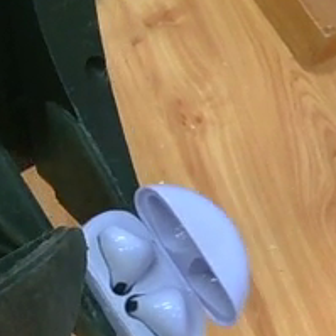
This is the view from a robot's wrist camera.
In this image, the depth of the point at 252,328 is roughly 43.2 cm.
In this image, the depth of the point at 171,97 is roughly 49.3 cm.
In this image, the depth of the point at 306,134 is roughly 49.9 cm.
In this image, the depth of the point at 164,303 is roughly 18.5 cm.
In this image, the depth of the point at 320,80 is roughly 52.2 cm.
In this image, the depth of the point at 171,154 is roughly 47.4 cm.
